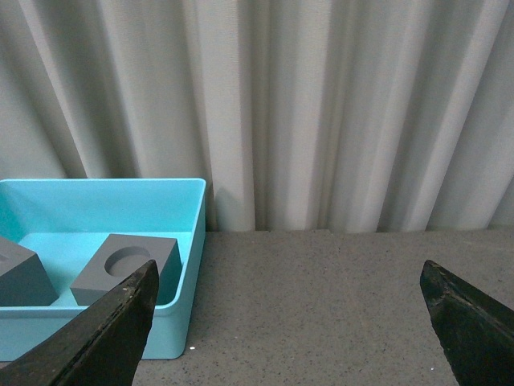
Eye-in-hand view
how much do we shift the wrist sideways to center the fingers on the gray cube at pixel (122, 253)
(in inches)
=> 6.9 to the left
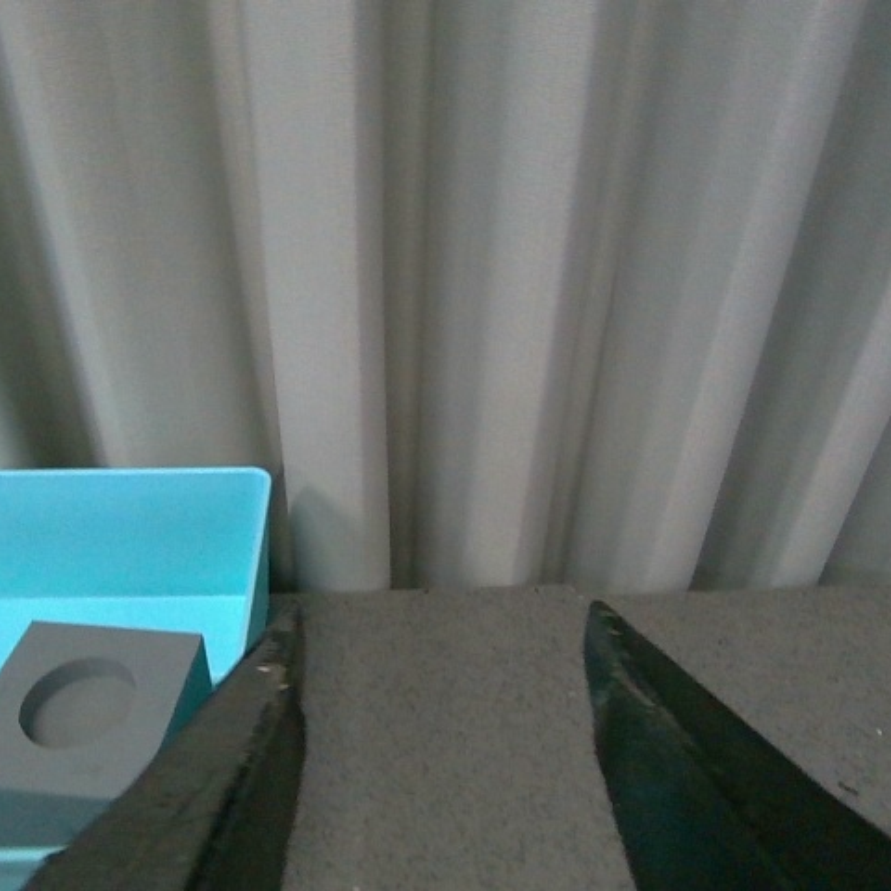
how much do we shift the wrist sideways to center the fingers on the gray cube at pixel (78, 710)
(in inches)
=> 5.7 to the left
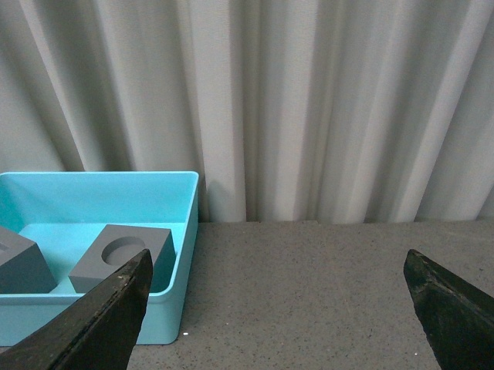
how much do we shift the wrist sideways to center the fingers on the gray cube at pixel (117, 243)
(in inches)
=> 6.8 to the left
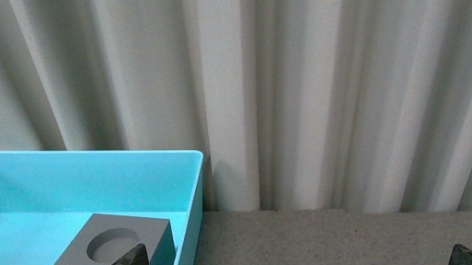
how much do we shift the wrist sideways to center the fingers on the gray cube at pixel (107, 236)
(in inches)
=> 6.8 to the left
